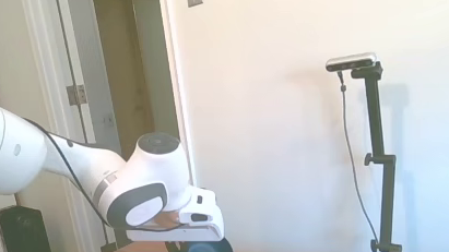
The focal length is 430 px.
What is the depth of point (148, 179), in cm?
70.7
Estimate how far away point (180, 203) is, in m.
0.78
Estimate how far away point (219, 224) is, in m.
0.83
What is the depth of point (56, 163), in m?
0.70
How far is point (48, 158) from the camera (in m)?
0.69
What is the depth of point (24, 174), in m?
0.54
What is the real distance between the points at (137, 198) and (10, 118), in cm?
23.0
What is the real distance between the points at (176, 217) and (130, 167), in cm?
14.6
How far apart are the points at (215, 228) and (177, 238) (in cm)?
8.9
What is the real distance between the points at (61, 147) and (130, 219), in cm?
16.0
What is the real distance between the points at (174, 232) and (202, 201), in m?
0.10
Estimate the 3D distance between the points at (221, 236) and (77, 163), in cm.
31.1
